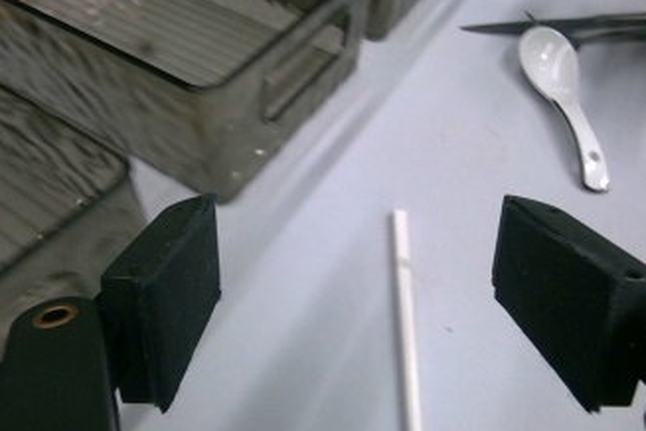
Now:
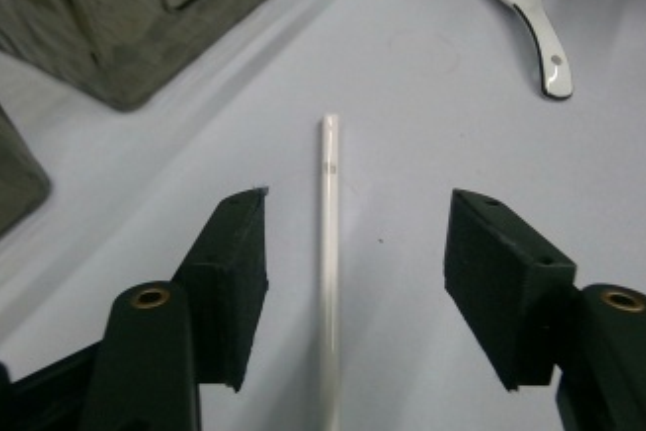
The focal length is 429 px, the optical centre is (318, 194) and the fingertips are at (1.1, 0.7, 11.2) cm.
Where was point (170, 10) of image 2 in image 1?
[267, 122]
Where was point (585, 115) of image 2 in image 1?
[622, 208]
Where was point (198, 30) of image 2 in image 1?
[283, 132]
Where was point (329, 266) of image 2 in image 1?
[409, 354]
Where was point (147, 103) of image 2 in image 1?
[238, 196]
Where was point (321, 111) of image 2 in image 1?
[389, 206]
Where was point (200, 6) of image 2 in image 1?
[287, 115]
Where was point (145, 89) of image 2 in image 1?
[238, 184]
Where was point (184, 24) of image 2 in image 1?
[275, 130]
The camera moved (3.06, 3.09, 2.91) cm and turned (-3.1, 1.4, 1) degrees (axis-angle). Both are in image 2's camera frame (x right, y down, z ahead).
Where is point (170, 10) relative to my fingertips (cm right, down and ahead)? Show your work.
Same point in image 1: (267, 122)
Lens distortion: small
Without the rotation = (267, 122) rotated by (3.1, -1.4, -1) degrees = (254, 99)
Parallax in y = 99 - 10 = 89 px
Pixels from centre = 99 - 194 = -95 px
Depth = (focal length × move down - pixels from centre × move ahead) / parallax = (429 × 3.09 - (-95) × 2.91) / 89 = (1325.61 - (-276.45)) / 89 = 1602.06 / 89 = 18.0 cm
Right of the camera = (x - centre x) × depth / focal length = (170 - 318) × 18.0 / 429 = -6.2 cm
Down from the camera = (y - centre y) × depth / focal length = (10 - 194) × 18.0 / 429 = -7.7 cm
Offset = (right, down, depth) - fingertips = (-6.2, -7.7, 18.0) - (1.1, 0.7, 11.2) = (-7.3, -8.4, 6.8) cm
Between the fingers? no
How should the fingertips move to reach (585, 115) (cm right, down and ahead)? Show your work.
Same point in image 1: (622, 208)
Lens distortion: small
Without the rotation = (622, 208) rotated by (3.1, -1.4, -1) degrees = (607, 180)
Parallax in y = 180 - 115 = 65 px
Pixels from centre = 180 - 194 = -14 px
Depth = (focal length × move down - pixels from centre × move ahead) / parallax = (429 × 3.09 - (-14) × 2.91) / 65 = (1325.61 - (-40.74)) / 65 = 1366.35 / 65 = 21.0 cm
Right of the camera ≈ 13.2 cm
Down from the camera ≈ -3.9 cm
Offset = (right, down, depth) - fingertips = (13.2, -3.9, 21.0) - (1.1, 0.7, 11.2) = (12.1, -4.6, 9.8) cm
Between the fingers? no
